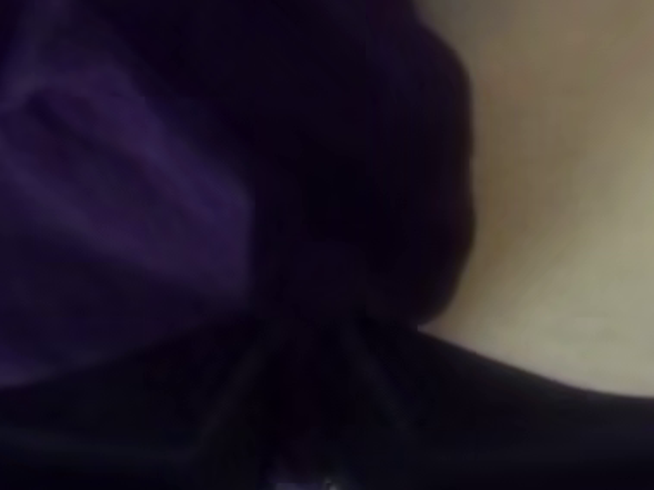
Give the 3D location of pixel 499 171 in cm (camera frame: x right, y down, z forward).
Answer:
(3.9, -1.6, 12.8)

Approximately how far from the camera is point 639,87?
0.386 feet

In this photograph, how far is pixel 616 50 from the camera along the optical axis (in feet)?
0.386

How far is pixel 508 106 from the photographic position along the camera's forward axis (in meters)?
0.126

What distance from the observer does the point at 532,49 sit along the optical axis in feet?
0.401

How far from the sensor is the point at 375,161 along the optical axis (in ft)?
0.363

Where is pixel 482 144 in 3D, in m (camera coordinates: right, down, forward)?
(0.035, -0.022, 0.128)

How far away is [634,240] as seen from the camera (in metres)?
0.123

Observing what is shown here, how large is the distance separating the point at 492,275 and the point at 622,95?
5.1 centimetres

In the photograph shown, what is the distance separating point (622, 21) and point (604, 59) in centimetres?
1.0

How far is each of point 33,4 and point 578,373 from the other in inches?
5.93

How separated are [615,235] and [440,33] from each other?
6.1cm

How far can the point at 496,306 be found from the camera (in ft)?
0.435

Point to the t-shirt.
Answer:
(87, 182)

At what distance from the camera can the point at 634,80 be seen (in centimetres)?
11.8
